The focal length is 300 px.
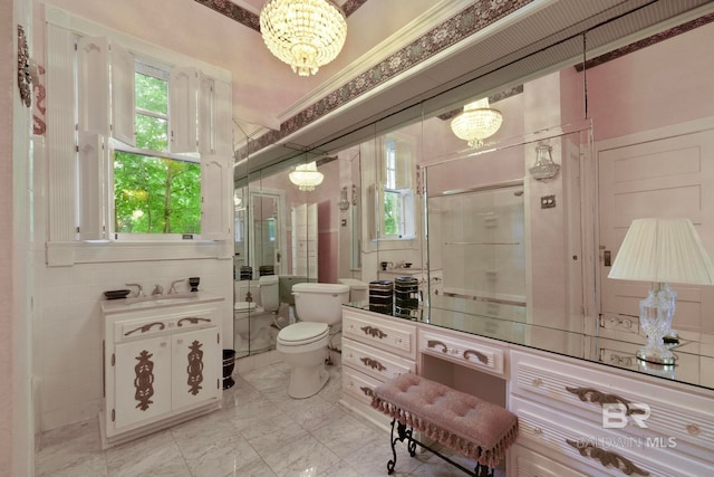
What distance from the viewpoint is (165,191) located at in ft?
9.01

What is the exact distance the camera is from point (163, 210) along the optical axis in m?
2.71

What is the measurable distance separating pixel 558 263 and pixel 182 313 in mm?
2577

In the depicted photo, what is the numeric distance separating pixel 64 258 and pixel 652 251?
3406 millimetres

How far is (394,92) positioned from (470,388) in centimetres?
227

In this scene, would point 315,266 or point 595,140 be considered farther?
point 315,266

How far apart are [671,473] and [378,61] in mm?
2763

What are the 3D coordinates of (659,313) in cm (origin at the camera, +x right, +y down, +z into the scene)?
(124, 31, 125)

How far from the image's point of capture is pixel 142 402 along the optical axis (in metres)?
2.04

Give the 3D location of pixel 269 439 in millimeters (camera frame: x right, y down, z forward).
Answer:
(-587, 1345, 2033)

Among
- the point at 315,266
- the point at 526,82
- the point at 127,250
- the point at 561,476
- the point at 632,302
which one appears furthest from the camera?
the point at 315,266

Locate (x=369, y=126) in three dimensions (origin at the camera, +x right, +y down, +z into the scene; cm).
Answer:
(13, -114, 309)

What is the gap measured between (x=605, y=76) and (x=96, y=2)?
3616 millimetres

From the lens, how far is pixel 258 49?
3234 mm

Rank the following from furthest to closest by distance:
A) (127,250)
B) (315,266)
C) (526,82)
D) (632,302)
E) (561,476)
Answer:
(315,266), (127,250), (526,82), (632,302), (561,476)

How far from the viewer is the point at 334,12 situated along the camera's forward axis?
6.38 feet

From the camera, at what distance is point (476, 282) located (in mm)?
2205

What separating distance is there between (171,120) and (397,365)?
277 centimetres

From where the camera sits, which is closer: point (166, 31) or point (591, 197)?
point (591, 197)

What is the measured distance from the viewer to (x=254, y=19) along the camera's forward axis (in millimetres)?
3121

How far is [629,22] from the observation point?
167 cm

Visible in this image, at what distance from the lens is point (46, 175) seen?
2105 mm
